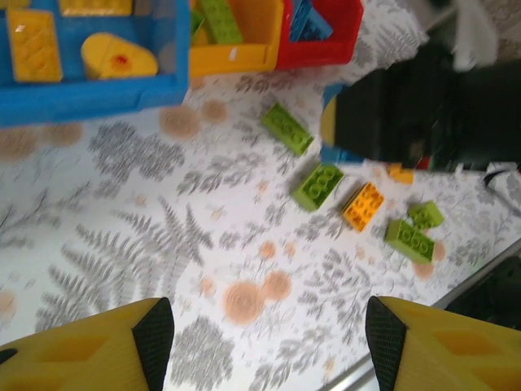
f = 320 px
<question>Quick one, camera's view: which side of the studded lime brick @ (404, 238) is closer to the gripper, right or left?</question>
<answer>left</answer>
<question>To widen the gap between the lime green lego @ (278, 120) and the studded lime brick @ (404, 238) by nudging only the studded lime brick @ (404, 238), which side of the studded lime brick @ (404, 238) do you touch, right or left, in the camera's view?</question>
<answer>left</answer>
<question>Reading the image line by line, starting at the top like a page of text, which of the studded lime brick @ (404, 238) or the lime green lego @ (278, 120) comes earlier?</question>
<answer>the lime green lego</answer>
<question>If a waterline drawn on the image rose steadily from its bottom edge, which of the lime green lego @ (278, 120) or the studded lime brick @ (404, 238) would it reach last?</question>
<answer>the lime green lego</answer>
